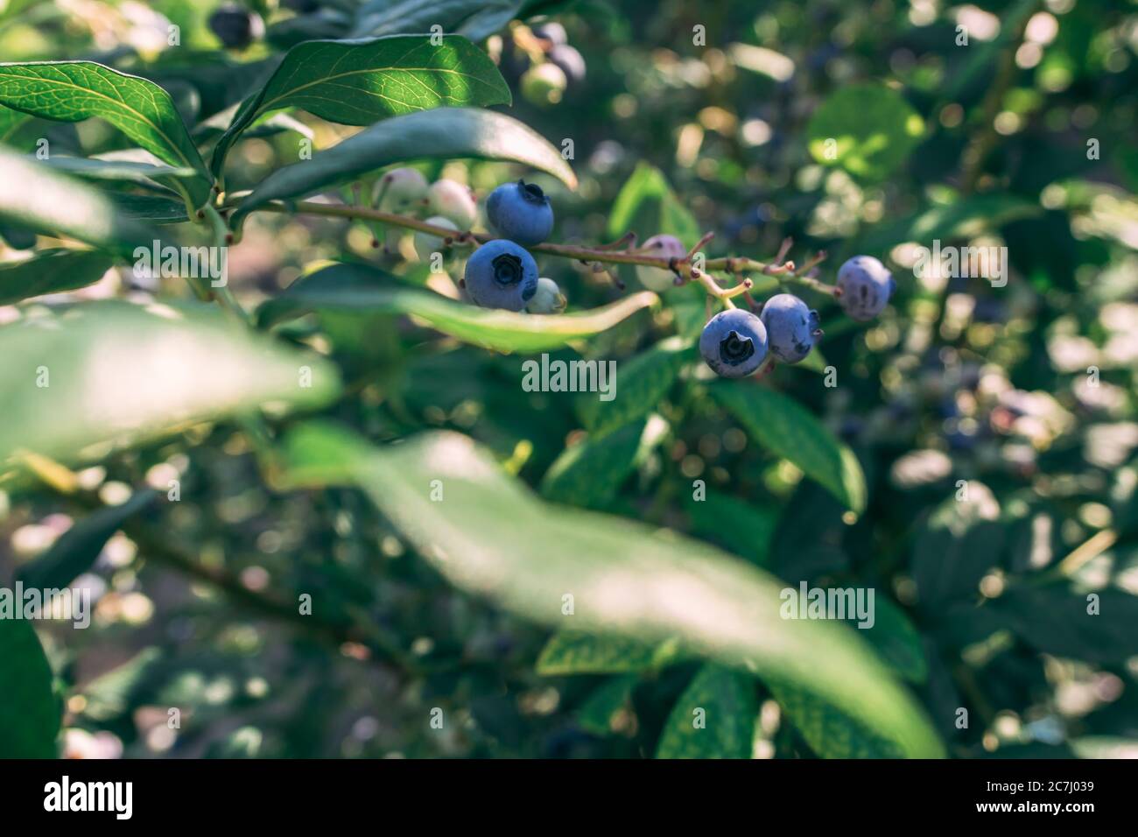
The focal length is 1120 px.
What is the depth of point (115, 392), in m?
0.119
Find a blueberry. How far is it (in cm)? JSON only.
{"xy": [501, 276], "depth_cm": 20.9}
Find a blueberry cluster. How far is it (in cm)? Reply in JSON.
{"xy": [791, 322], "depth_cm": 21.7}
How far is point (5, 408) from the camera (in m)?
0.119
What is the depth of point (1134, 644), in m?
0.284
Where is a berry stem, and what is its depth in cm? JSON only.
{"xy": [572, 247], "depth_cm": 22.0}
